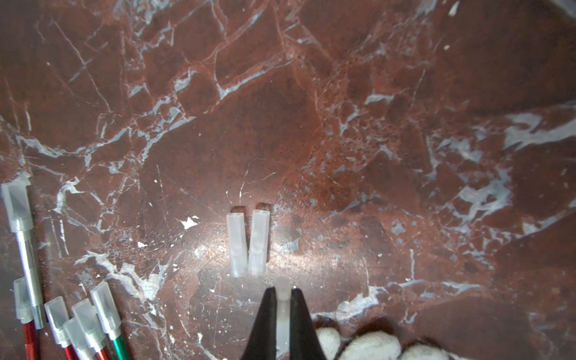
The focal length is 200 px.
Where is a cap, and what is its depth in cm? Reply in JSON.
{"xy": [100, 294], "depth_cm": 17.4}
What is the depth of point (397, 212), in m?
0.125
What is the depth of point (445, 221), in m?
0.121
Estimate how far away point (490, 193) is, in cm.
11.3
